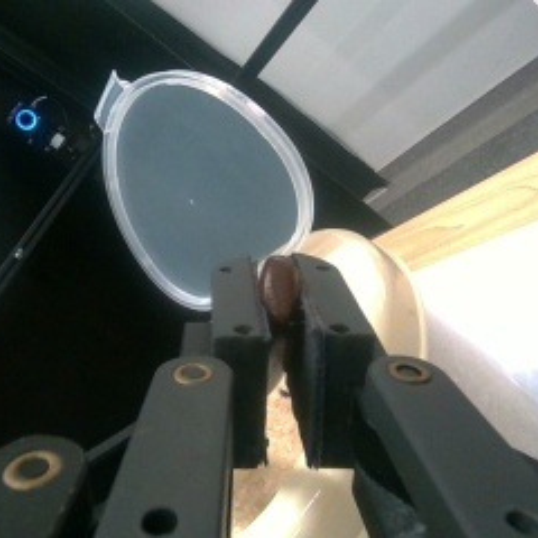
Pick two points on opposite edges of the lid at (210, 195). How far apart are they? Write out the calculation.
True span: about 11.8 cm
Opposite edges: (131, 83), (255, 259)
Span in pixels = sqrt((255 - 131)^2 + (259 - 83)^2) = 215 px
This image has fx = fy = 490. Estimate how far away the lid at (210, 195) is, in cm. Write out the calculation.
Depth = focal length * true span / span in pixels = 490 * 11.8 / 215 = 26.9 cm
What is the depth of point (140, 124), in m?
0.28
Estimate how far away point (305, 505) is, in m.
0.16
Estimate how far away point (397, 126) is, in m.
1.88
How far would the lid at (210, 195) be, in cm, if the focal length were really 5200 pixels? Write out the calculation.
Depth = focal length * true span / span in pixels = 5200 * 11.8 / 215 = 285.4 cm
